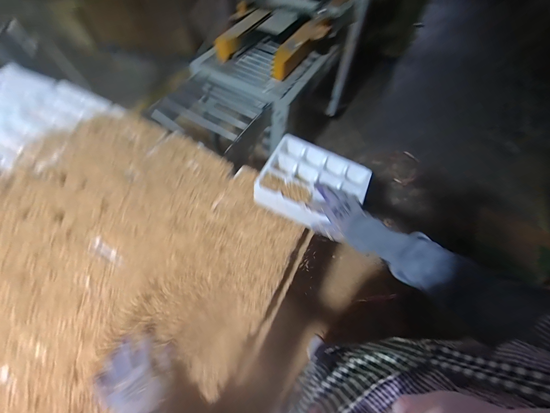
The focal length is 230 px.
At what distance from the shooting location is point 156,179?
64.5 cm

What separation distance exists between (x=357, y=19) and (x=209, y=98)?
0.756m

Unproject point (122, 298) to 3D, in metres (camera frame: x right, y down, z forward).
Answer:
(-0.322, 0.194, 0.494)

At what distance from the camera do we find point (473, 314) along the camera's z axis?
36.4 centimetres

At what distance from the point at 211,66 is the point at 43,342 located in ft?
3.686

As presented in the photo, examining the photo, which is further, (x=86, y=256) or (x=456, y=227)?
(x=456, y=227)

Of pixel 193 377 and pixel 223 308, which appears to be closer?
pixel 193 377

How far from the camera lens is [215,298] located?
0.499 meters

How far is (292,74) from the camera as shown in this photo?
1.036m

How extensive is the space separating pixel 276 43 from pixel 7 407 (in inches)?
56.96

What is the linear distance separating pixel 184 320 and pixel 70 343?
0.219 m

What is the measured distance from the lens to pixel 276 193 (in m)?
0.529

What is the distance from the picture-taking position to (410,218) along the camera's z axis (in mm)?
1615

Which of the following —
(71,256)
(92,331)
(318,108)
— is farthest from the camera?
(318,108)

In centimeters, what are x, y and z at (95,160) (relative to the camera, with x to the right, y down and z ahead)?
(-51.0, -13.1, 66.5)

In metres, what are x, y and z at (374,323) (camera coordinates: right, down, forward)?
(0.473, 0.557, 1.115)

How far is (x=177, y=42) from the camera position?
1925 mm

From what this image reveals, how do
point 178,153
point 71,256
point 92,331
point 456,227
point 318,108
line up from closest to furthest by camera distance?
1. point 92,331
2. point 71,256
3. point 178,153
4. point 456,227
5. point 318,108

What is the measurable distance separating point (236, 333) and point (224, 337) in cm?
2.5

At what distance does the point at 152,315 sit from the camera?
47.3 cm

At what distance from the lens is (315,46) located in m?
1.048

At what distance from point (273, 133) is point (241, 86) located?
24.5 cm

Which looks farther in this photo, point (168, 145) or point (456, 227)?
point (456, 227)
